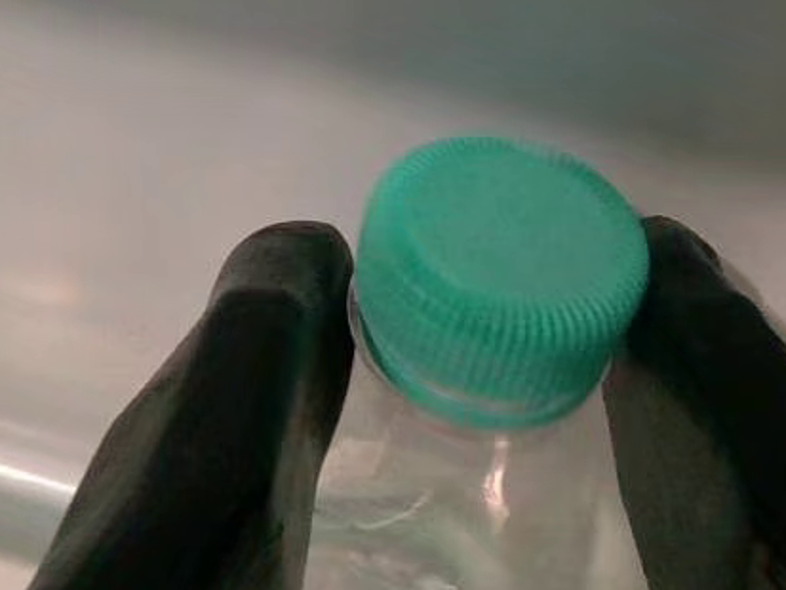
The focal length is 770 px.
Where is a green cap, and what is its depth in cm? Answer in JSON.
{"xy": [503, 257], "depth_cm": 7.8}
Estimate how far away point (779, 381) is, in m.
0.067
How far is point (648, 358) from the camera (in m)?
0.077
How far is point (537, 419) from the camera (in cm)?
8.0
